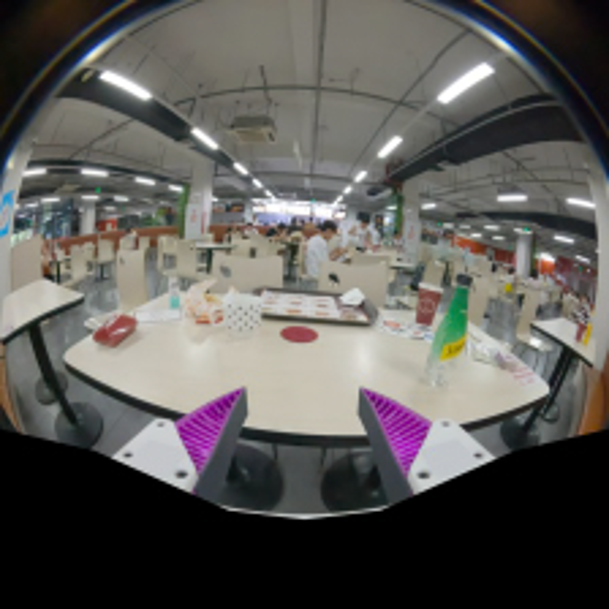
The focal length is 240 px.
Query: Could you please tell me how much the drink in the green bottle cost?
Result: I can't tell its price.
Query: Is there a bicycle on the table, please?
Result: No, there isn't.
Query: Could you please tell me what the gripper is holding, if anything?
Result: The gripper isn't holding anything.
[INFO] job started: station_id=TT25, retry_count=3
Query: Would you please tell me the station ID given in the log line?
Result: The station ID is TT25.
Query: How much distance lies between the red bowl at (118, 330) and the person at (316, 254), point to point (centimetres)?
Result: 240.8cm
